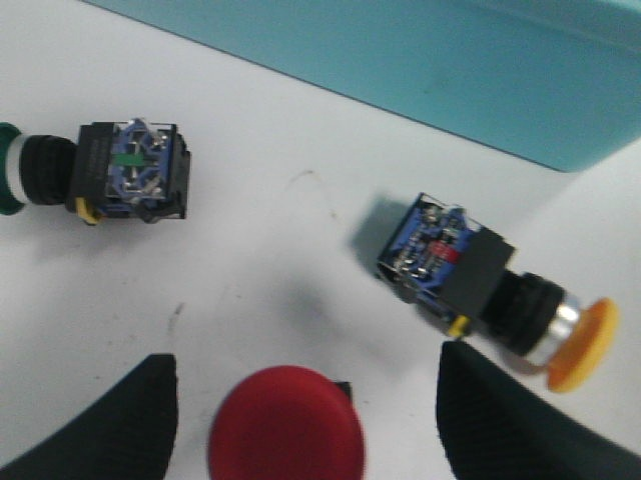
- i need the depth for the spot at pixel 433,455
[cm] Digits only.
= 18.4
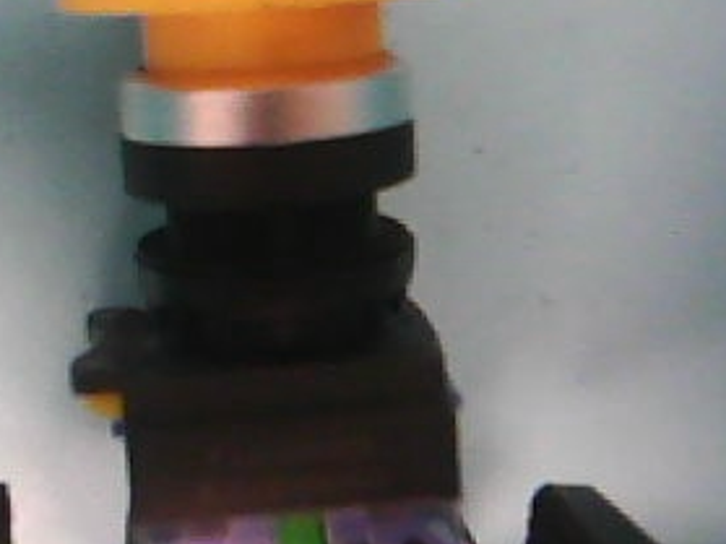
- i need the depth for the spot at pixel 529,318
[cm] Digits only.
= 16.3
